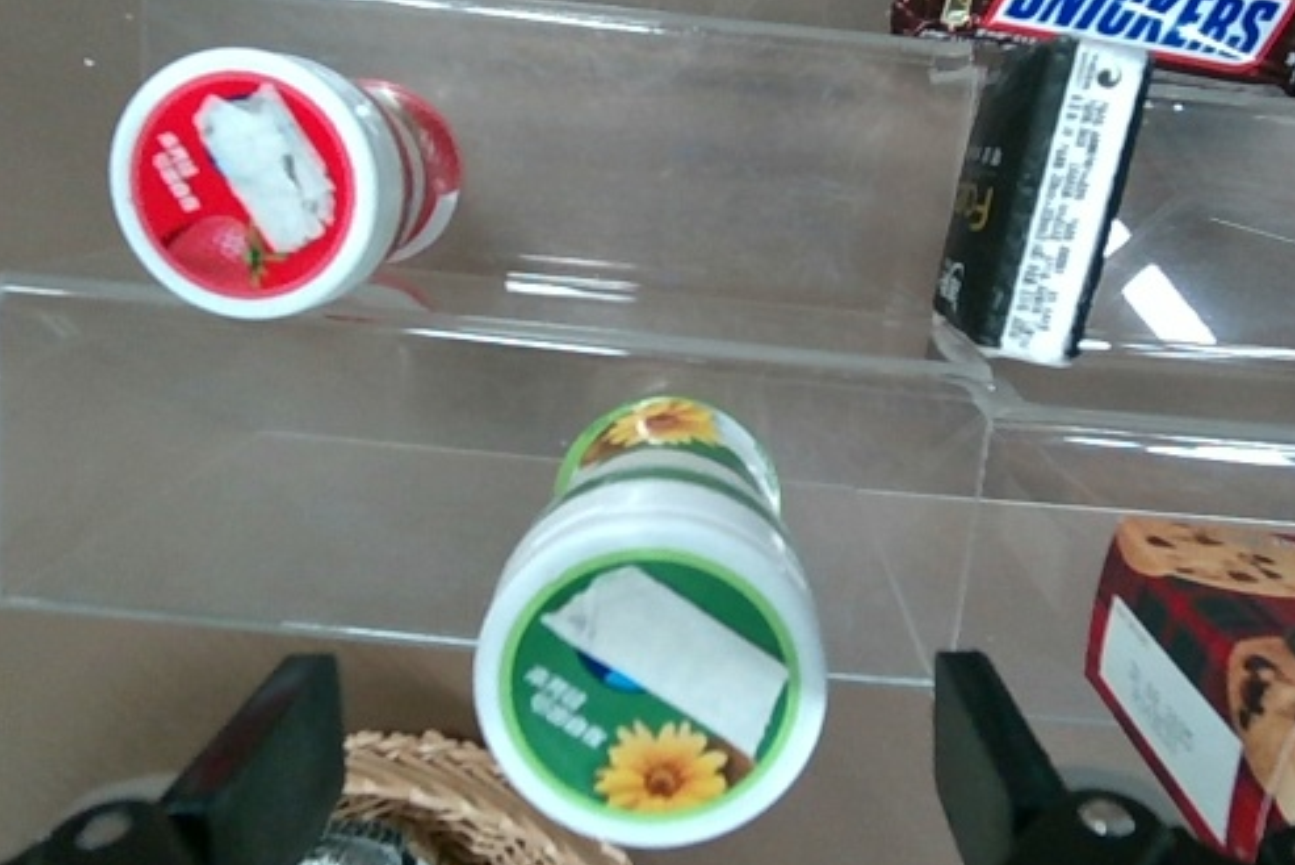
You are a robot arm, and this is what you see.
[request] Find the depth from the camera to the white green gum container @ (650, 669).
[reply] 153mm
